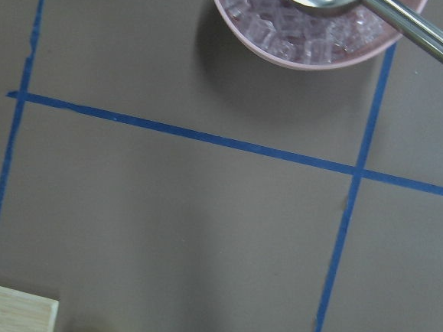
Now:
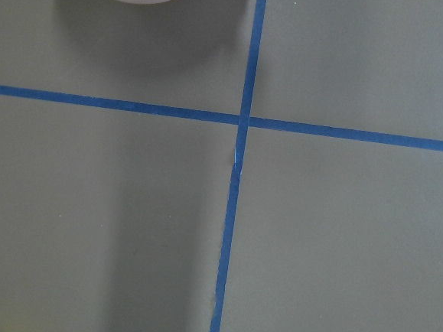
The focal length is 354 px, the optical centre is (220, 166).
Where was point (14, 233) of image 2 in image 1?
[139, 252]
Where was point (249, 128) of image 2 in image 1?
[362, 179]
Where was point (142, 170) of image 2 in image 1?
[262, 207]
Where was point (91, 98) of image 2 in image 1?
[221, 137]
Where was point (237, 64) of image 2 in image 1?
[358, 121]
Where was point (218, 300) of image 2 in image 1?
[318, 324]
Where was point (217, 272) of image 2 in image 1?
[320, 301]
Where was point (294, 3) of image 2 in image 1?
[415, 72]
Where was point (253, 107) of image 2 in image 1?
[368, 161]
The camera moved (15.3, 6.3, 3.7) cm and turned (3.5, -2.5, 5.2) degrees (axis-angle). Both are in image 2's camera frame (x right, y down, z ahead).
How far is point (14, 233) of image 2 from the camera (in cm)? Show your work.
Same point in image 1: (139, 252)
Lens distortion: small
With the camera's turn undone = (139, 252) rotated by (-3.5, 2.5, -5.2) degrees = (163, 281)
Disparity in x = 163 - 14 = 149 px
Pixels from centre = 163 - 220 = -57 px
Depth = (focal length · move right - pixels from centre · move ahead) / disparity = (354 · 15.3 - (-57) · 3.7) / 149 = (5416.2 - (-210.9)) / 149 = 5627.1 / 149 = 37.8 cm
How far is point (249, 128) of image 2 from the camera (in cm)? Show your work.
Same point in image 1: (362, 179)
Lens distortion: small
With the camera's turn undone = (362, 179) rotated by (-3.5, 2.5, -5.2) degrees = (382, 187)
Disparity in x = 382 - 249 = 133 px
Pixels from centre = 382 - 220 = 162 px
Depth = (focal length · move right - pixels from centre · move ahead) / disparity = (354 · 15.3 - 162 · 3.7) / 133 = (5416.2 - 599.4) / 133 = 4816.8 / 133 = 36.2 cm
